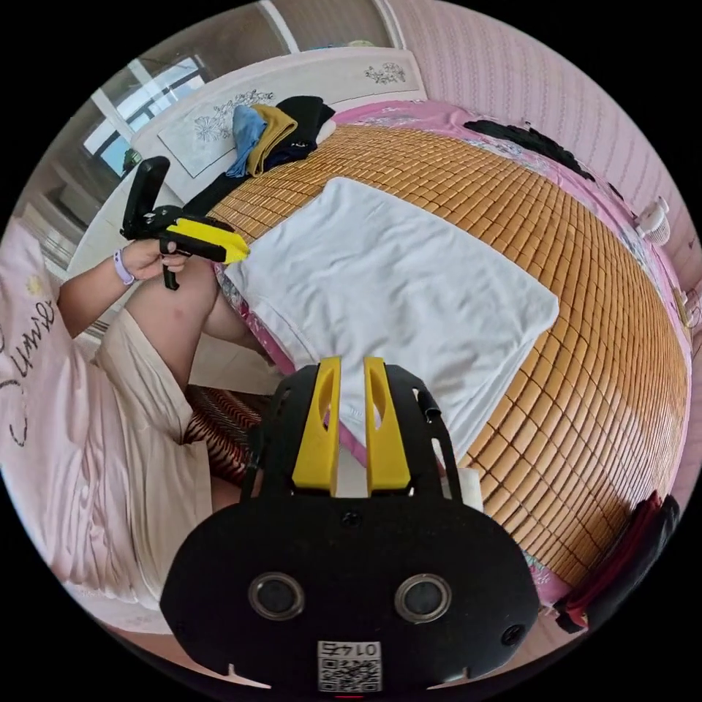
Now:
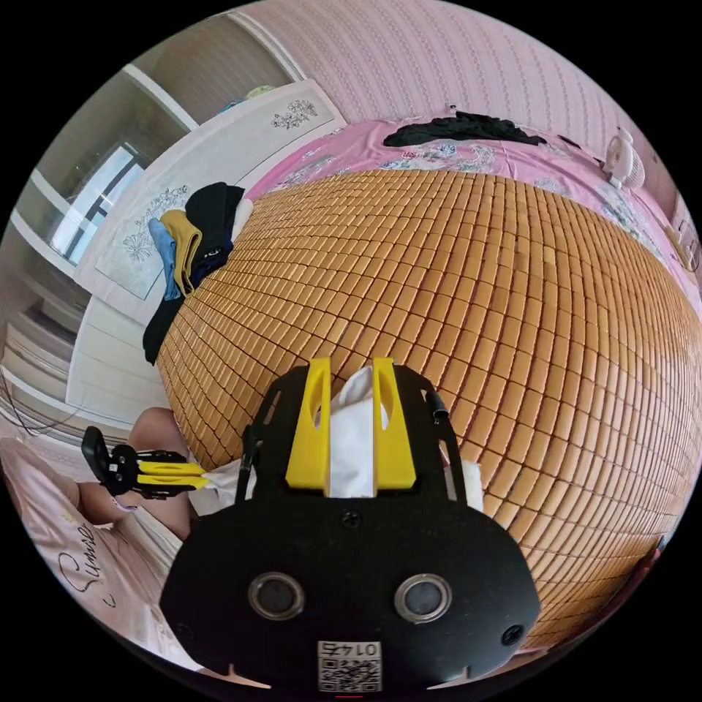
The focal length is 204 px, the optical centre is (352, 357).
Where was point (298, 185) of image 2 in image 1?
[383, 127]
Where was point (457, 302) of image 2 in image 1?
[508, 225]
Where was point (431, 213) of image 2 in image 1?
[497, 182]
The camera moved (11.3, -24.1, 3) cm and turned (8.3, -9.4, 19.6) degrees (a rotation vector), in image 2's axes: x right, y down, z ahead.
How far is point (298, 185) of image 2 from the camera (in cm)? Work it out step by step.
Same point in image 1: (383, 127)
Lens distortion: too large to triangulate
Estimated depth ≈ 67.3 cm
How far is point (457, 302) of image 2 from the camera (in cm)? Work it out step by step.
Same point in image 1: (508, 225)
Lens distortion: too large to triangulate
Estimated depth ≈ 24.6 cm
